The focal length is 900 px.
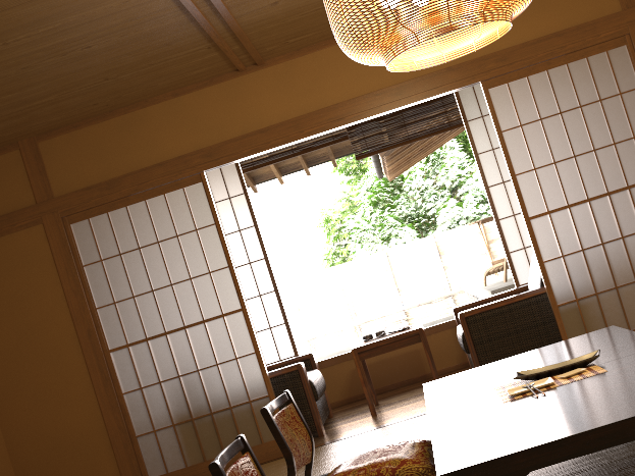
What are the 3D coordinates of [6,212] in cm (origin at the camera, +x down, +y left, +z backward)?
(-17, 205, -609)

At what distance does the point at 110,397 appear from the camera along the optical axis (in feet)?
19.6

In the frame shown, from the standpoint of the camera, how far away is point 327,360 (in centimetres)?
753

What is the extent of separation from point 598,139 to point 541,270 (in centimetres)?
472

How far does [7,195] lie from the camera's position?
609 cm

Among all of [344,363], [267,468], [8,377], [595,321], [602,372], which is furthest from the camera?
[595,321]

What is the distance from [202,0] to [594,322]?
557 cm

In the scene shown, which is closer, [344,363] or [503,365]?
[503,365]

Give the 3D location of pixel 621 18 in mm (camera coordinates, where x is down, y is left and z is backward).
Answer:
(-1398, -1938, -5724)

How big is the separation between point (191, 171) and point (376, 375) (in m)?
2.56

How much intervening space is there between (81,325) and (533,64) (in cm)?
340

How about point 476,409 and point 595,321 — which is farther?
point 595,321

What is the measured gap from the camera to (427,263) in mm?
13534

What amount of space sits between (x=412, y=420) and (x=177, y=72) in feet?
8.57

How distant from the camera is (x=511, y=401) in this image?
3296mm

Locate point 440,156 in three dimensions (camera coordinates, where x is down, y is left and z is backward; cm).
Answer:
(-169, -256, -1872)

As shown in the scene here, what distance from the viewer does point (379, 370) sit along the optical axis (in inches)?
295

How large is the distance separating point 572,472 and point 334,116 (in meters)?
3.12

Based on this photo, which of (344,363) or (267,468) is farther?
(344,363)

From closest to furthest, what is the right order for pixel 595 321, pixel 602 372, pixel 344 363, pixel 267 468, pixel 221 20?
pixel 602 372 → pixel 221 20 → pixel 267 468 → pixel 344 363 → pixel 595 321

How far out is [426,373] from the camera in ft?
24.4

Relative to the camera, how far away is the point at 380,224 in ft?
58.4

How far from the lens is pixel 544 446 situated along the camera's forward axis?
250 centimetres
